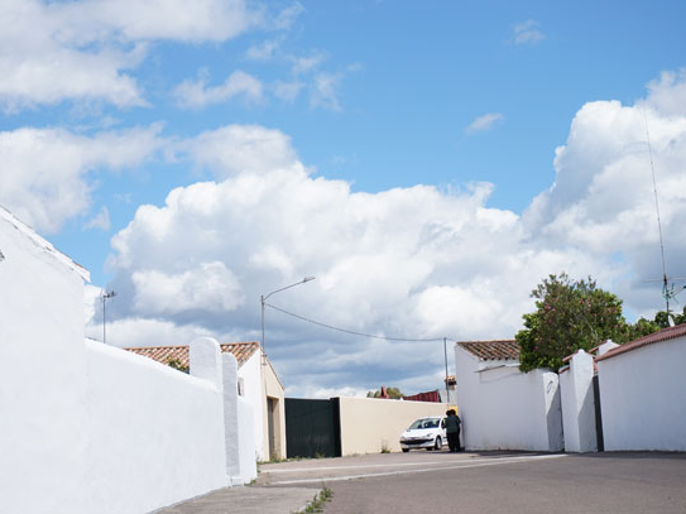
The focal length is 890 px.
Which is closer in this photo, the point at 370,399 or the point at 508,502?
the point at 508,502

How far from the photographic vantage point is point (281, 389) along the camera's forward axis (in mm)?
39268

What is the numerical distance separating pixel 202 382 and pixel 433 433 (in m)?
26.2

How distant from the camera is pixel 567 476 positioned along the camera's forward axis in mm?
14534

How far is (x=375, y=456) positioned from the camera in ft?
118

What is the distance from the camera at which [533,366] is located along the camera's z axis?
33318 mm

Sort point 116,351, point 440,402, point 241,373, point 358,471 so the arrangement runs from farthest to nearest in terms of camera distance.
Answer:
point 440,402 → point 241,373 → point 358,471 → point 116,351

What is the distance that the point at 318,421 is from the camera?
4090 cm

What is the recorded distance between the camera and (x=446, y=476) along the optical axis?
17.0 meters

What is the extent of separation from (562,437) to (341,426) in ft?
48.4

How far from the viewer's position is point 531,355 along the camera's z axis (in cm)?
3385

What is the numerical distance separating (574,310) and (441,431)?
10.9 m

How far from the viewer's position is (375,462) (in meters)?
27.4

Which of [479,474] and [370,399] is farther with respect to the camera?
[370,399]

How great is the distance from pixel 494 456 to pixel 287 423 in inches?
523

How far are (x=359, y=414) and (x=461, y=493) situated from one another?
3122 cm

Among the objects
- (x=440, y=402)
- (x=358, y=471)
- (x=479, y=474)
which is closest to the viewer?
(x=479, y=474)

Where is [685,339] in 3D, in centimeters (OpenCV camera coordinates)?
(744, 179, 1927)

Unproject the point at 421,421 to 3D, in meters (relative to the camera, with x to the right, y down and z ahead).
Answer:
(3.63, 7.61, 41.05)

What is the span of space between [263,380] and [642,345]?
60.2ft

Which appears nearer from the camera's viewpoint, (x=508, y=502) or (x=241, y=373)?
(x=508, y=502)

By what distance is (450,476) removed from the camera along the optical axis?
55.4ft

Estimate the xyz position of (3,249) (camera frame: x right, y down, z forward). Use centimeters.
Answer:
(-259, -6, 674)
